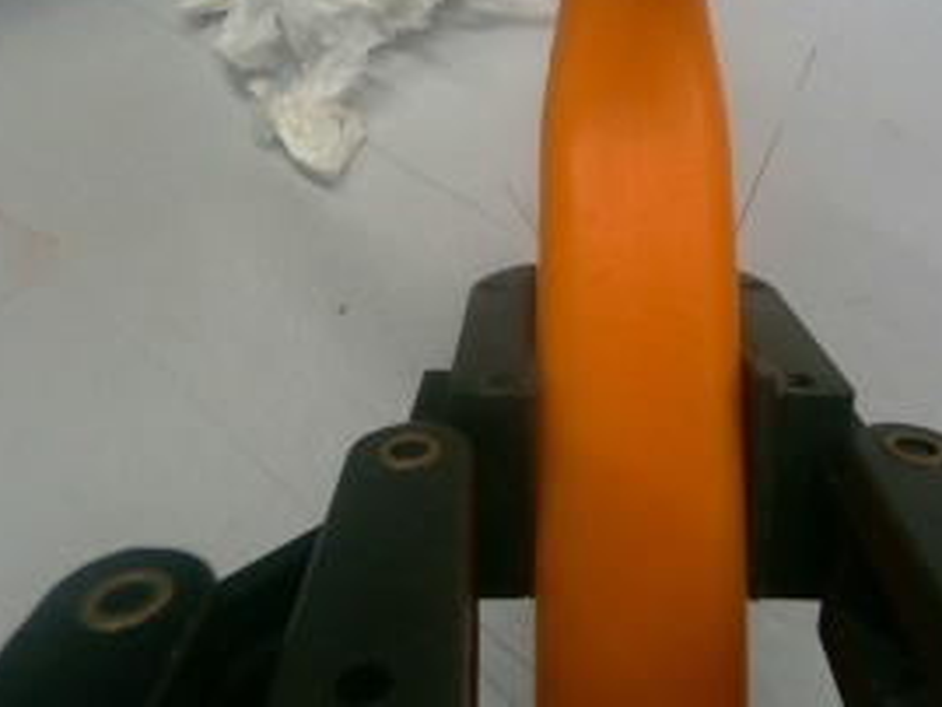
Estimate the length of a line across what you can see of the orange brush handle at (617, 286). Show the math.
True size ~ 2.2 cm
Edges: (541, 286), (733, 286)
Size in pixels = 733 - 541 = 192 px
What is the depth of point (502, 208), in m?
0.223
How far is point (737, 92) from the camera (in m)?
0.229
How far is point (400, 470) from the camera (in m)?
0.069
